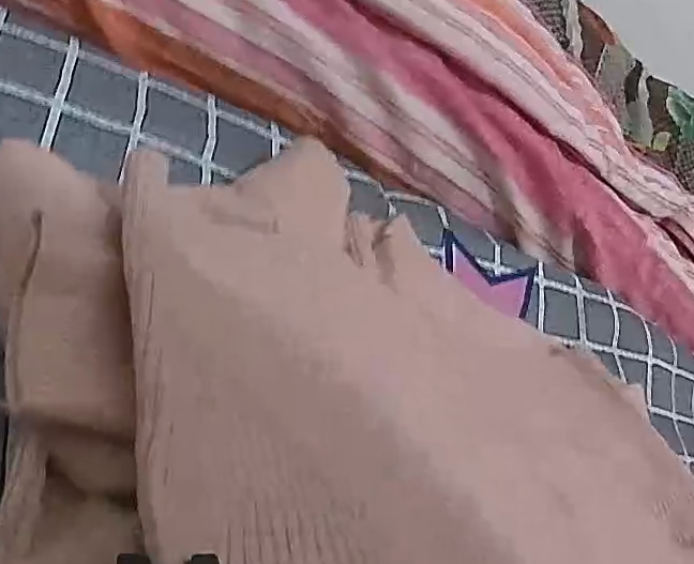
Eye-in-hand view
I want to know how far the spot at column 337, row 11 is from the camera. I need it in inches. 15.1
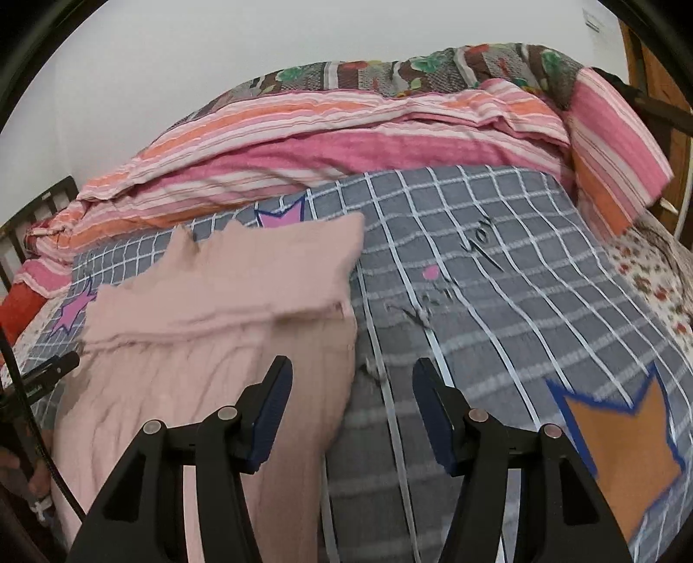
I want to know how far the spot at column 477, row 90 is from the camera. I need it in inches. 13.0
